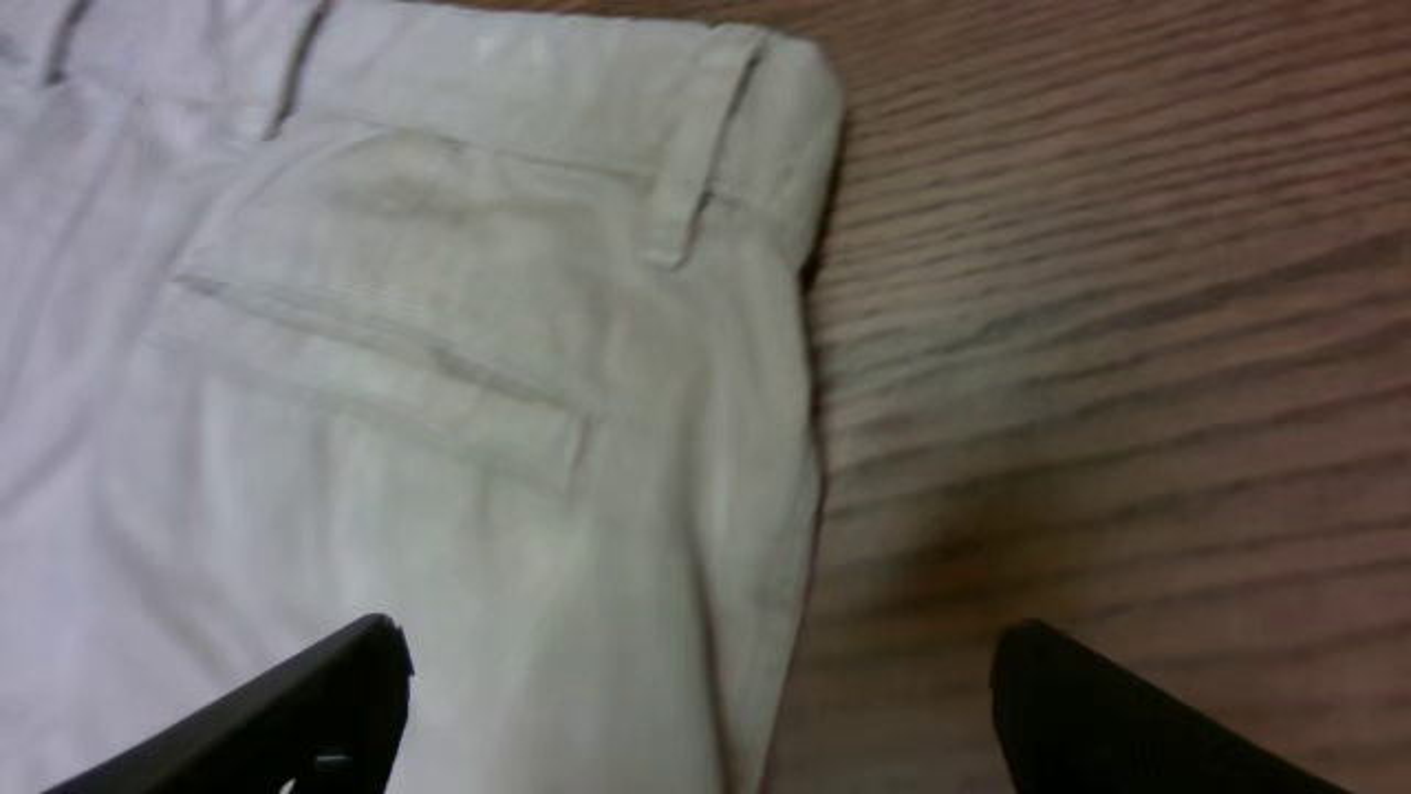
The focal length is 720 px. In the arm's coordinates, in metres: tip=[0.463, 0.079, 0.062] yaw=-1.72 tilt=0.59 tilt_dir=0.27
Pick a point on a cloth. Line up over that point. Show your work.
Cloth: at (408, 232)
Going straight down, the gripper lands at: (778, 581)
Error right in the image ~ -0.100 m
Error up in the image ~ 0.089 m
Image right, in the arm's axes = (cos(yaw), sin(yaw)) = (cos(-1.72), sin(-1.72)) = (-0.149, -0.989)
Image up, in the arm's axes = (-sin(yaw), cos(yaw)) = (0.989, -0.149)
Move = error right * image right + error up * image up = -0.100 * (-0.149, -0.989) + 0.089 * (0.989, -0.149) = (0.103, 0.086) m
New position = tip + move = (0.463, 0.079) + (0.103, 0.086) = (0.566, 0.165) m
Length of the move = sqrt(0.103**2 + 0.086**2) = 0.134 m
Already lined up (within 0.02 m)? 0.134 >= 0.02, so no
